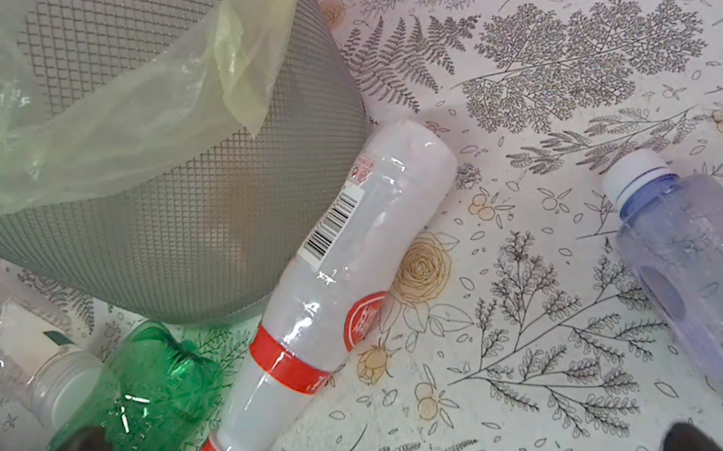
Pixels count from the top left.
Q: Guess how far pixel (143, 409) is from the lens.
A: 32.1 centimetres.
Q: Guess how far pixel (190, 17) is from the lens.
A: 19.6 centimetres.
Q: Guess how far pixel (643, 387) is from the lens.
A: 27.5 centimetres.
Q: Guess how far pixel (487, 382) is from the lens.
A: 30.1 centimetres.
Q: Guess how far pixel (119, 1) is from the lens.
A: 17.0 centimetres.
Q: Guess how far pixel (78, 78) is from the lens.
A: 17.7 centimetres.
